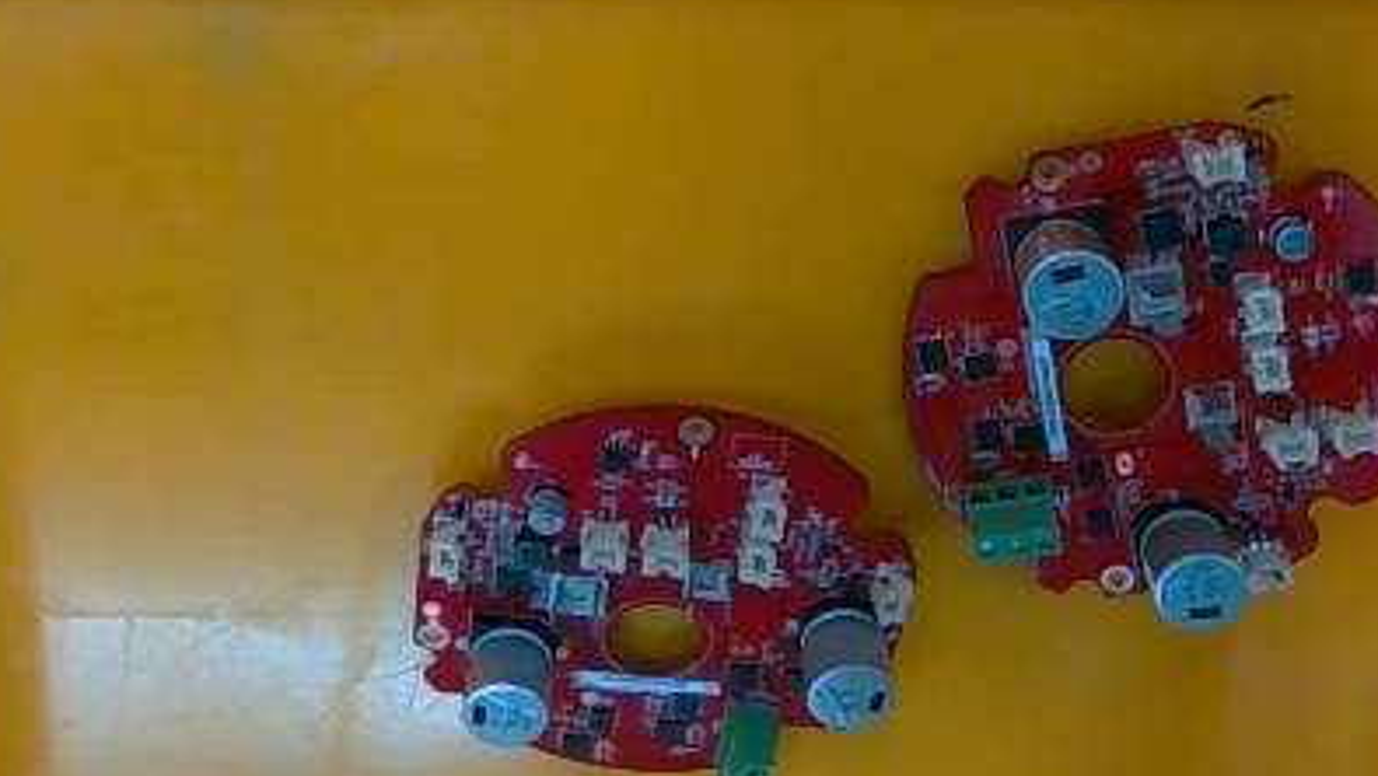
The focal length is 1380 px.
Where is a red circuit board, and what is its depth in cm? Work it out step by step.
Location: (477, 561)
Endpoints: (417, 588), (911, 588)
Span in the image = 911 - 417 = 494 px
Physical span ~ 9.1 cm
Depth = focal length * physical span / span in the image = 1380 * 9.1 / 494 = 25.4 cm
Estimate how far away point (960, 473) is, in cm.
25.5
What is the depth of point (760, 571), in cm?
24.9
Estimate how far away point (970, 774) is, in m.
0.284
